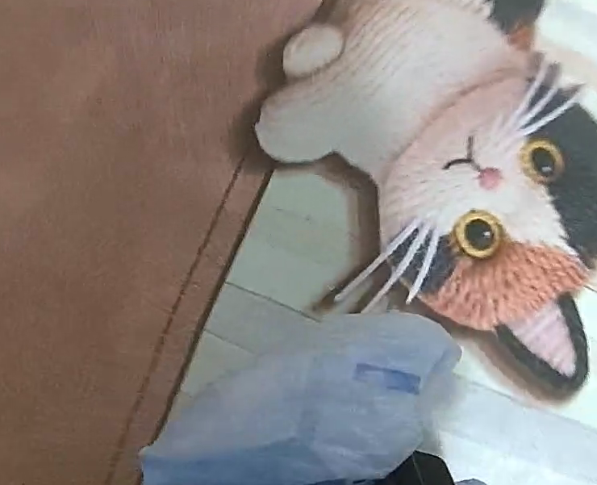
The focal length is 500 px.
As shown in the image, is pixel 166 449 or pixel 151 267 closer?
pixel 166 449

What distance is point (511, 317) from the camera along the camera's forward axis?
14.2 cm

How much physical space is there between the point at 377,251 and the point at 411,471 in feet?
0.26

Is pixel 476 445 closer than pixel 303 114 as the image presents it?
Yes

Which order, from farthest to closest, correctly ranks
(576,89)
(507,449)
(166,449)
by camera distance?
(576,89) → (507,449) → (166,449)

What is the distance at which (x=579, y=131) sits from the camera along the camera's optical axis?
0.15 m

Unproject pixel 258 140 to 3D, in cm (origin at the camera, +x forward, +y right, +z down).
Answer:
(16.3, -1.3, -3.4)

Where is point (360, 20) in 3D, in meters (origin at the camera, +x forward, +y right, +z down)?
(0.170, 0.023, -0.083)

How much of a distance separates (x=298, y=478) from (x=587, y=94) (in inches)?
6.37

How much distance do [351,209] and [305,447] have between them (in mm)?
88

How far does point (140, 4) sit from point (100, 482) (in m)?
0.18

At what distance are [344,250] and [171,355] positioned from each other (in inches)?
2.52

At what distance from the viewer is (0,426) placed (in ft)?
0.50

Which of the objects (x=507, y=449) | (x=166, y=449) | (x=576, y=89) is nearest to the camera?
(x=166, y=449)

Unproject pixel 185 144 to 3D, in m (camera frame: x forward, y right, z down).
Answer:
(0.166, -0.039, -0.034)

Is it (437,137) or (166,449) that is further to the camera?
(437,137)

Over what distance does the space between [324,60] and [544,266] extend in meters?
0.10

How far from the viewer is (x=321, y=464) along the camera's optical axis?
82 mm

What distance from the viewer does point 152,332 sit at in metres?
0.15

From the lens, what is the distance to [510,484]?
5.15 inches

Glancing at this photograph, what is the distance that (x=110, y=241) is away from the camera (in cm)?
16.2

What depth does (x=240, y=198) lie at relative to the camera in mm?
160

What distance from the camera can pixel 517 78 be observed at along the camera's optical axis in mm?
159
